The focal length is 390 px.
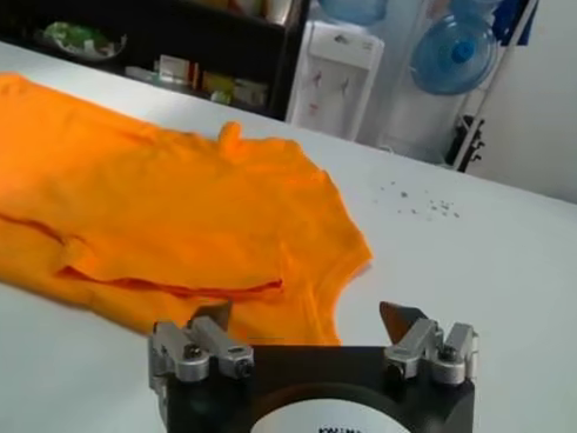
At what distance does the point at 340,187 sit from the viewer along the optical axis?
48.7cm

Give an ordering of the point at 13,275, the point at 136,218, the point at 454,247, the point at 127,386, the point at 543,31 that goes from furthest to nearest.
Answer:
the point at 543,31 > the point at 454,247 > the point at 136,218 > the point at 13,275 > the point at 127,386

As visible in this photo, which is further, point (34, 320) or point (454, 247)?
point (454, 247)

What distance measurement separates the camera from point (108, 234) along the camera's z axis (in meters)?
0.314

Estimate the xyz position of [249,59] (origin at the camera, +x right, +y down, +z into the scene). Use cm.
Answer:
(-18.2, -73.6, 180.6)

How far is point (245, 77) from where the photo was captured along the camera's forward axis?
1.847 metres

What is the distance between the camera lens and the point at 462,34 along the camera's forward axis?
53.27 inches

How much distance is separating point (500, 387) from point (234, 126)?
1.340 feet

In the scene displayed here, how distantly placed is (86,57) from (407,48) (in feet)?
4.602

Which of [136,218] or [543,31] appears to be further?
[543,31]

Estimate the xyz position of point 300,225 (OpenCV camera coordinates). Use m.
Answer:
(0.012, 0.009, 0.390)

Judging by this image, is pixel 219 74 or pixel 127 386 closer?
pixel 127 386

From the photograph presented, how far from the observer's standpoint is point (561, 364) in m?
0.304

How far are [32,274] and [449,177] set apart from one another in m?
0.559

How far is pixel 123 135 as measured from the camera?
47.6cm

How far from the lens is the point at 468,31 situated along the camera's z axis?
4.471ft

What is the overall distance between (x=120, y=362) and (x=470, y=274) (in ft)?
1.065

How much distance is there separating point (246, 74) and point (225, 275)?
1.706 meters

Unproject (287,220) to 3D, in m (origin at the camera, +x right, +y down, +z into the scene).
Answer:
(-0.001, 0.004, 0.393)

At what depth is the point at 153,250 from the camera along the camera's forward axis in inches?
12.30

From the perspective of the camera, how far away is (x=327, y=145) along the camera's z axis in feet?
1.980

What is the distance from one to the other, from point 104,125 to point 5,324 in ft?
1.057

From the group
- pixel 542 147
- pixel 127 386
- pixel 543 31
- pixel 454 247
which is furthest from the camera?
pixel 542 147
